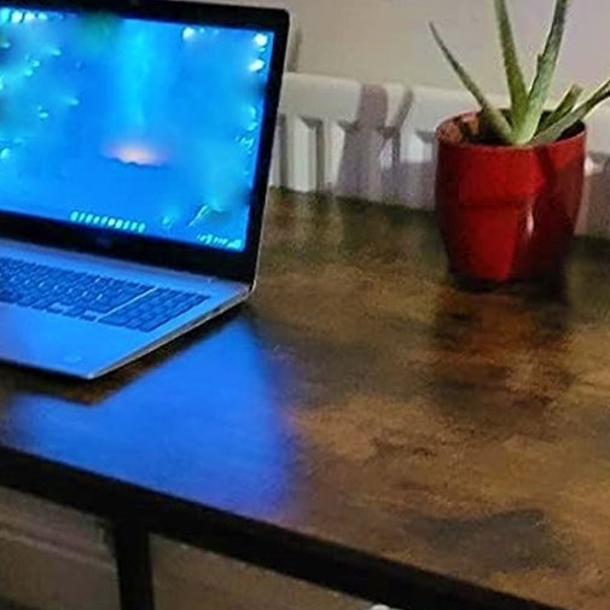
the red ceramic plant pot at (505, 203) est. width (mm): 174
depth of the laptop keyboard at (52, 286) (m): 2.643
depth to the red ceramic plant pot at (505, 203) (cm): 250.3
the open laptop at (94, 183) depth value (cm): 271.4
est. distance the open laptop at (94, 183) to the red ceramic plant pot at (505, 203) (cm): 46.6
